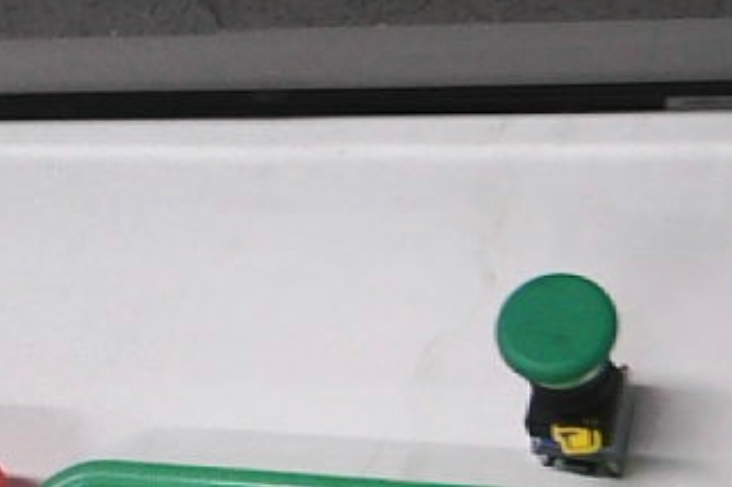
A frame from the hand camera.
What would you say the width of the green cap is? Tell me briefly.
The width of the green cap is 37 mm.

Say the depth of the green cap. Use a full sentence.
The image puts the green cap at a depth of 340 mm.

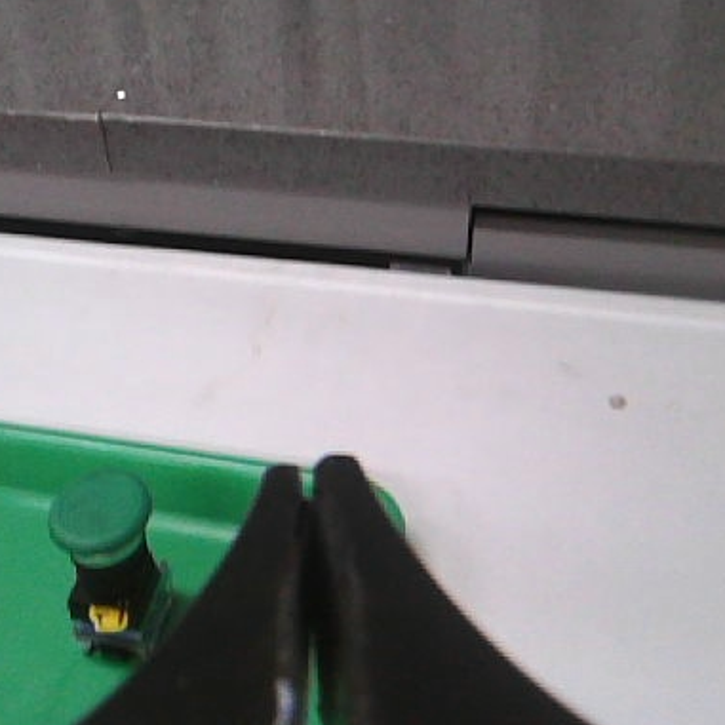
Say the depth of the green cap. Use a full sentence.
The image puts the green cap at a depth of 352 mm.

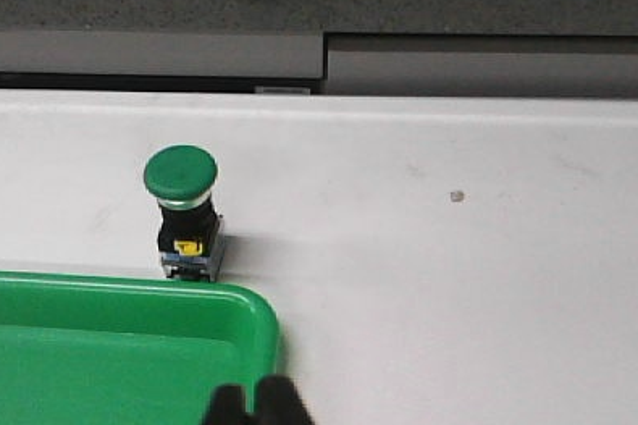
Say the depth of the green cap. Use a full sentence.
The image puts the green cap at a depth of 402 mm.

